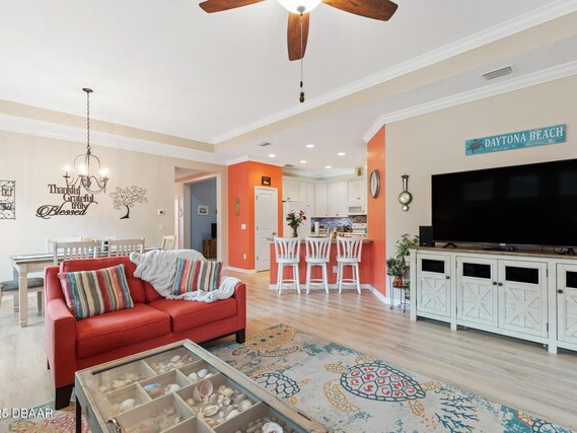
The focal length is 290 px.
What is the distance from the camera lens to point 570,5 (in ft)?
7.73

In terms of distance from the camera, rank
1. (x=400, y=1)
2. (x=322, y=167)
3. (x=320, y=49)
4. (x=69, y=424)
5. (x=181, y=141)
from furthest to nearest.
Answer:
(x=322, y=167), (x=181, y=141), (x=320, y=49), (x=400, y=1), (x=69, y=424)

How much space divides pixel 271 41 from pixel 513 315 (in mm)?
3678

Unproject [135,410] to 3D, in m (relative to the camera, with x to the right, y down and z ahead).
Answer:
(-0.68, 0.87, 1.32)

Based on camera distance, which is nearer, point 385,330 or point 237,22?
point 237,22

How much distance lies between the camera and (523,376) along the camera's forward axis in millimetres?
2263

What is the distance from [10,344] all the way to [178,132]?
4.27 m

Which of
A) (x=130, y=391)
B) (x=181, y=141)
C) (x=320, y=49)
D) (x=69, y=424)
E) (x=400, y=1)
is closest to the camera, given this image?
(x=130, y=391)

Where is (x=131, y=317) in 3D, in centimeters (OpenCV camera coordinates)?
(-128, 83, 240)

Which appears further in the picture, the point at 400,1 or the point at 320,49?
the point at 320,49

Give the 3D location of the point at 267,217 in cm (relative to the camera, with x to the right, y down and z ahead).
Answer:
(-53, 2, 740)

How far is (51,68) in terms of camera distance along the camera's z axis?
352 cm

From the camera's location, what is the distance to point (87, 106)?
4.65 m

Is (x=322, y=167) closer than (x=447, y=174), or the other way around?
(x=447, y=174)

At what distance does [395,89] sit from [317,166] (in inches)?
187

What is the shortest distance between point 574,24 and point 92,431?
4257mm

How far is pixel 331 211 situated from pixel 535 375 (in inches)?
281

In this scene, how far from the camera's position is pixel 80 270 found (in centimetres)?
270

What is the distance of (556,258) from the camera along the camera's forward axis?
2.60 m

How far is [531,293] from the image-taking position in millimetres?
2740

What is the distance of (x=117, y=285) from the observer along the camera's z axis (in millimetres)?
2701

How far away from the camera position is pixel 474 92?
339 cm

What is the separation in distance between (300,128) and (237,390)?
13.4 feet
